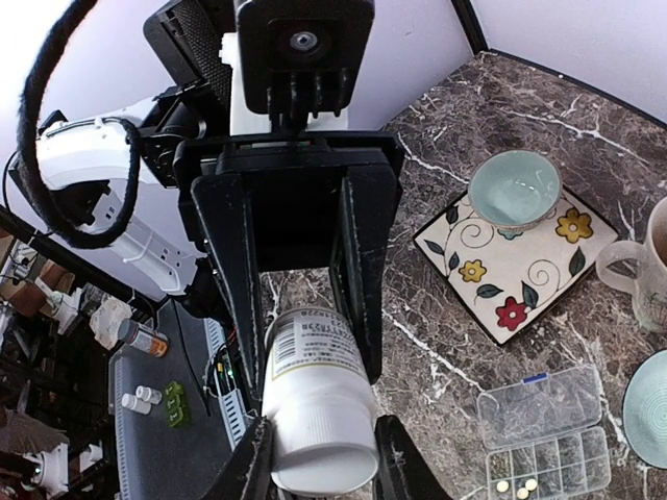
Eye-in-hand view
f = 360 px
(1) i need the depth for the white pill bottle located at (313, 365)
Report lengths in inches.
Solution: Roughly 3.8 in
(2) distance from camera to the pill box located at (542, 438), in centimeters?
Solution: Roughly 28.8 cm
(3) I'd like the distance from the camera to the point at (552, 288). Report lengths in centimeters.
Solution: Roughly 35.1 cm
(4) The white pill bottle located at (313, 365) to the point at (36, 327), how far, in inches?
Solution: Roughly 147.5 in
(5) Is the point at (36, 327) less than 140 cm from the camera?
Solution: No
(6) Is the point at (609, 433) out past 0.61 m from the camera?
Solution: No
